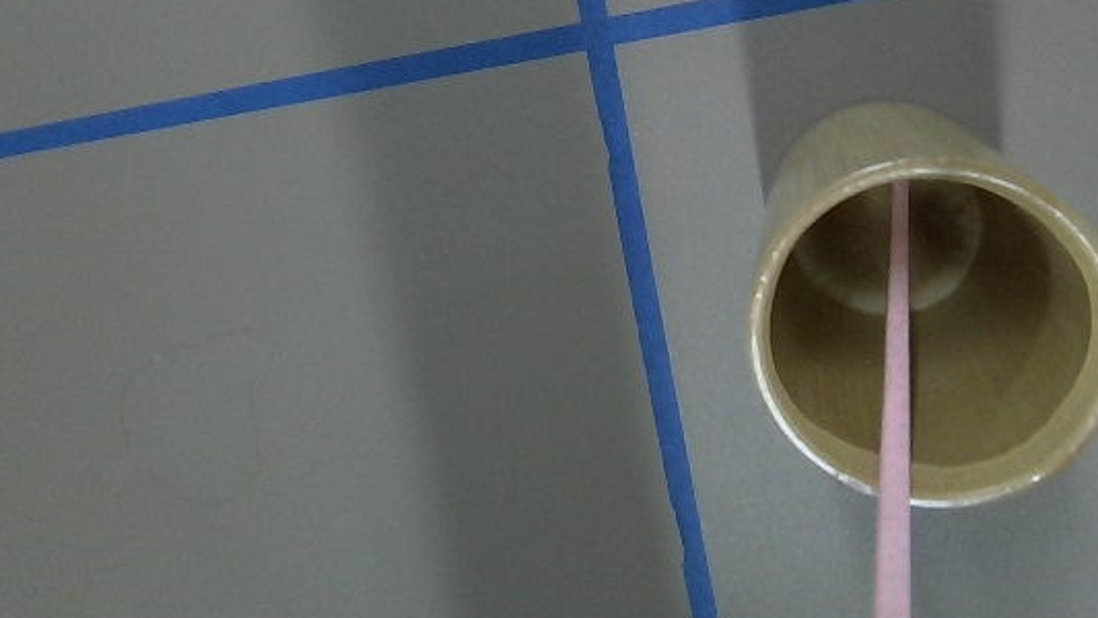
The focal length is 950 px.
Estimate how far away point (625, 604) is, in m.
0.38
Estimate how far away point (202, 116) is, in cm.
36.2
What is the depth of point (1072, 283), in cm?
22.2
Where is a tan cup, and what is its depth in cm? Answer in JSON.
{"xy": [1018, 330], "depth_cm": 25.9}
